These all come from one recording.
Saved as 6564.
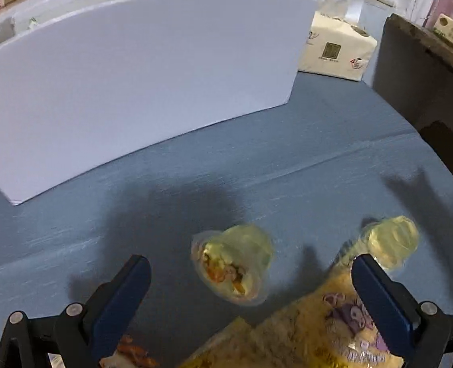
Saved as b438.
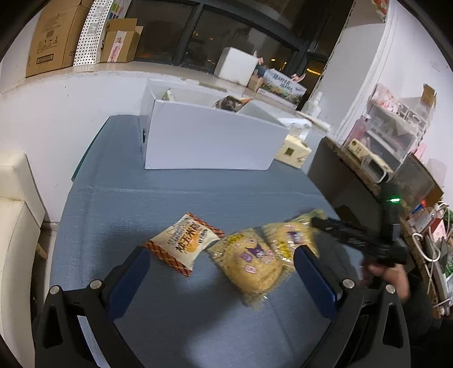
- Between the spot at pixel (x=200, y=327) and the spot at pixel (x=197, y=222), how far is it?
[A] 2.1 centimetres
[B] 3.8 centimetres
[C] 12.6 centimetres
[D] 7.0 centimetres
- C
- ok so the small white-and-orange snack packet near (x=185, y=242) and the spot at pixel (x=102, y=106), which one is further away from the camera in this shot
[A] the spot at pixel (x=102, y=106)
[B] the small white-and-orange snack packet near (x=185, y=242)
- A
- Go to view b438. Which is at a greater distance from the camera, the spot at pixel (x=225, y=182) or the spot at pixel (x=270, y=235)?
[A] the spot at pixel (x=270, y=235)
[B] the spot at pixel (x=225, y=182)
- B
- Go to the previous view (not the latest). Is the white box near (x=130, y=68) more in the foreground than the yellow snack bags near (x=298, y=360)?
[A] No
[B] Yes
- A
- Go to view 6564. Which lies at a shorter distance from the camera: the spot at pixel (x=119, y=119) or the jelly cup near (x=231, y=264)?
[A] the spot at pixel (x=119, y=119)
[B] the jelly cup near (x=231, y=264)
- B
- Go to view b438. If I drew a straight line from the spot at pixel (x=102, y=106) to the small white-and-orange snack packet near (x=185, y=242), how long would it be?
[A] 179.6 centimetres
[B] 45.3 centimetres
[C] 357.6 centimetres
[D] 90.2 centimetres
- B
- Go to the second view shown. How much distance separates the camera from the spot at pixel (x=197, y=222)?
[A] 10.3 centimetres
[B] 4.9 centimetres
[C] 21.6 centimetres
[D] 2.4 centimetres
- C
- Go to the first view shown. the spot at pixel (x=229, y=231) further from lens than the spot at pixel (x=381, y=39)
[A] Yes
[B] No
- B
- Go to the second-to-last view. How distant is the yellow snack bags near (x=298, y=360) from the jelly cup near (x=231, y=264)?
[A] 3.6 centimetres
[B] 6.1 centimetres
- B
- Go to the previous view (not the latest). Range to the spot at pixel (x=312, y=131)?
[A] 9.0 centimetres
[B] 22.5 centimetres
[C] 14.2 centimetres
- B
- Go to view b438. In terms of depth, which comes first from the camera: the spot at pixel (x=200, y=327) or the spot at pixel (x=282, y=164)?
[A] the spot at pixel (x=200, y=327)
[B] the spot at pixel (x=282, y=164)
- A
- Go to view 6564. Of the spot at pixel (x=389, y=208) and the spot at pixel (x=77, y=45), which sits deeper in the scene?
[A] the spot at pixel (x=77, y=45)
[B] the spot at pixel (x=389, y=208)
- B
